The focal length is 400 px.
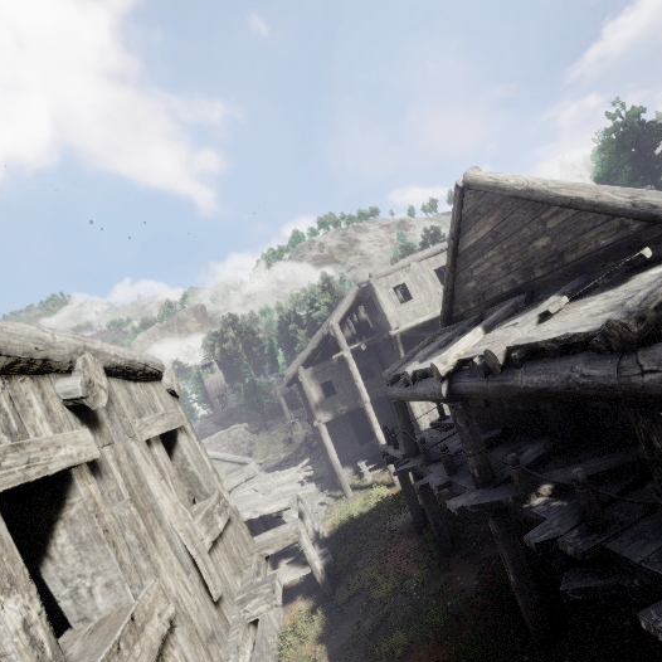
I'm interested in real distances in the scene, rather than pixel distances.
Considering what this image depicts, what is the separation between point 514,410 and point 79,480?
957 centimetres

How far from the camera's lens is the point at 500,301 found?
951 cm

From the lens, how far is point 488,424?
441 inches

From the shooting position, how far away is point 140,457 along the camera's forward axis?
363 centimetres

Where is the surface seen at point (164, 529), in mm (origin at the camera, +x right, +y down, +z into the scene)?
(-1383, 1665, 3431)

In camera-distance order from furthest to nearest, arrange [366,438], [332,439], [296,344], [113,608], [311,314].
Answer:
[296,344] → [311,314] → [366,438] → [332,439] → [113,608]

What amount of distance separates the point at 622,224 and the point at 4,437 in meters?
7.39

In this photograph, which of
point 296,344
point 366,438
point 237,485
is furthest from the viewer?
point 296,344

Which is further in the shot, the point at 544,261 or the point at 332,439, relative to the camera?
the point at 332,439

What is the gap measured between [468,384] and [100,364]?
5.83 m

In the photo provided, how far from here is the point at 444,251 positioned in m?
20.2

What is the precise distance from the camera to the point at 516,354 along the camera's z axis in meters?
5.77

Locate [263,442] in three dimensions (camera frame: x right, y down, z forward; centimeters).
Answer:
(-725, 1230, 4451)

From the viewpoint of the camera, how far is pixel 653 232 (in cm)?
539

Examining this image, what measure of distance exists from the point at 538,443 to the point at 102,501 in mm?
8172

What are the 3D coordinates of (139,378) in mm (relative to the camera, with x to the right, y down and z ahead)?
(-2120, 535, 4638)

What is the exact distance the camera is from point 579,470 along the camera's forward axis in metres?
5.18

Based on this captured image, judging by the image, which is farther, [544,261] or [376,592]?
[376,592]

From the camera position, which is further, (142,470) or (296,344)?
(296,344)

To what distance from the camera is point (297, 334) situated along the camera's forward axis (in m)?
77.1

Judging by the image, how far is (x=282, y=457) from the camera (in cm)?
3514

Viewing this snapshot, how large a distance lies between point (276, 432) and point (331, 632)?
119ft

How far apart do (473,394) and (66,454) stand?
626 cm
